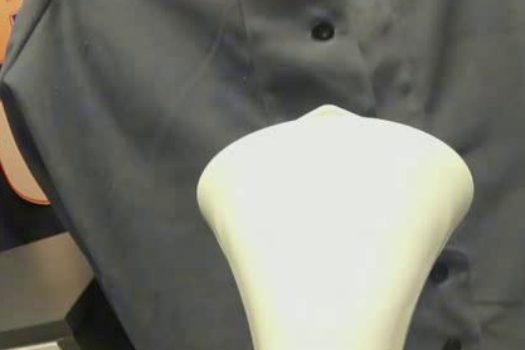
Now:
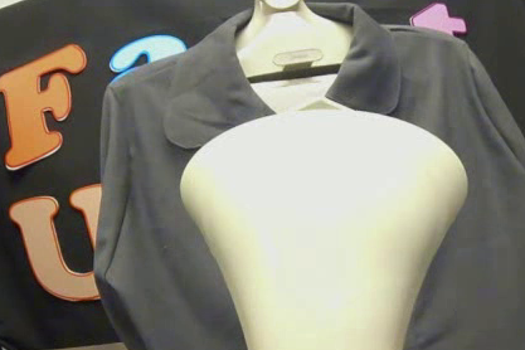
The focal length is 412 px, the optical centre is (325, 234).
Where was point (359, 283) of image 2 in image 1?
moved
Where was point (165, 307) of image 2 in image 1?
[83, 124]
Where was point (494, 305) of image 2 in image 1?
out of view
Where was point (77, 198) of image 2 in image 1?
hidden
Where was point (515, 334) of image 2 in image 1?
out of view
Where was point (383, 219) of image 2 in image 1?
moved
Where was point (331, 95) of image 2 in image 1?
out of view
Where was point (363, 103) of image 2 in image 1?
out of view
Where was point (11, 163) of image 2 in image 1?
out of view
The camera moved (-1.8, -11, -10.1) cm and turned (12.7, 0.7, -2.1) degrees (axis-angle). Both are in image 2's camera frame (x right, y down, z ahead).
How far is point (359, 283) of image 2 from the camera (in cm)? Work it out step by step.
Match in image 1: it moved, so can't triangulate
Estimated depth ≈ 11.6 cm
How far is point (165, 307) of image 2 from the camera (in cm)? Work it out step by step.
Match in image 1: (83, 124)
Lens distortion: too large to triangulate
Estimated depth ≈ 33.9 cm
